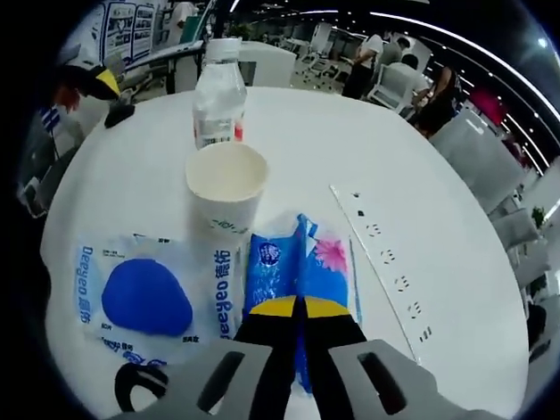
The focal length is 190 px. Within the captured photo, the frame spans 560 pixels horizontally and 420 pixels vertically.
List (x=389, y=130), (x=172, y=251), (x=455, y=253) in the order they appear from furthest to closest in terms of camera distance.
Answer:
(x=389, y=130), (x=455, y=253), (x=172, y=251)

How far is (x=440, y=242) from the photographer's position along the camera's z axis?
253mm

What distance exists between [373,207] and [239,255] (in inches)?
8.37

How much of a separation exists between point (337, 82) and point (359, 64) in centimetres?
190.5

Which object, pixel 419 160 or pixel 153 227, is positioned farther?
pixel 419 160

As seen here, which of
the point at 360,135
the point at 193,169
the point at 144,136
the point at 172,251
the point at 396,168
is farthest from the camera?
the point at 360,135

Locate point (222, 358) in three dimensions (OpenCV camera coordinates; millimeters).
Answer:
(-23, 54, 51)

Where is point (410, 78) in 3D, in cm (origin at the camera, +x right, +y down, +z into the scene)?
(150.5, -161.1, 143.3)

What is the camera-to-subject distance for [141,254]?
0.515 ft

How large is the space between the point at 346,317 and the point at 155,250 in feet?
0.606

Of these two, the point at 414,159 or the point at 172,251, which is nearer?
the point at 172,251

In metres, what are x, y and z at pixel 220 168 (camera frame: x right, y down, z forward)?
(-0.053, -0.037, 0.159)

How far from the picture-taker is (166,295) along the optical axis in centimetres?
14.1

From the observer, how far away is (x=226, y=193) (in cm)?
14.0

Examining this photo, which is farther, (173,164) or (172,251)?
(173,164)

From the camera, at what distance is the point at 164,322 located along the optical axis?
127 mm

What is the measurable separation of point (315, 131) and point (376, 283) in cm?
32.1

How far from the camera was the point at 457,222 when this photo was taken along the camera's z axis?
300 mm

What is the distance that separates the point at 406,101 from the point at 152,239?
2699mm

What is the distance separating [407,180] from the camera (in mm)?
340

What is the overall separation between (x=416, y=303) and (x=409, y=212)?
0.166 m

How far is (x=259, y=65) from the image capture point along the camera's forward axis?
1531 mm

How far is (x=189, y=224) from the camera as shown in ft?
0.673
